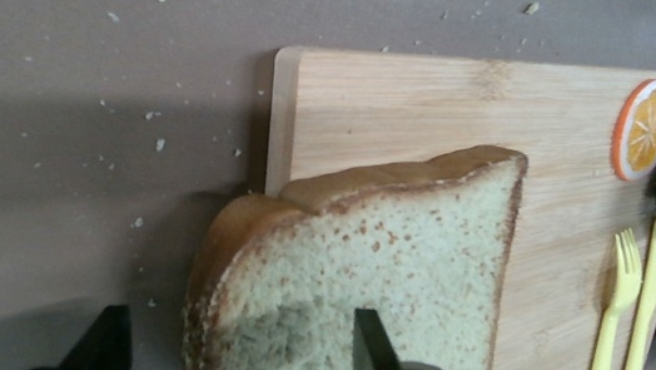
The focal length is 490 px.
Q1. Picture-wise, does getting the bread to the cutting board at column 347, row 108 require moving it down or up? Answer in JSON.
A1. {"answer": "up"}

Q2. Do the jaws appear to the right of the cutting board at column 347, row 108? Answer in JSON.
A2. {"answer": false}

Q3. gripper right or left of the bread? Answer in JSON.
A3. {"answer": "left"}

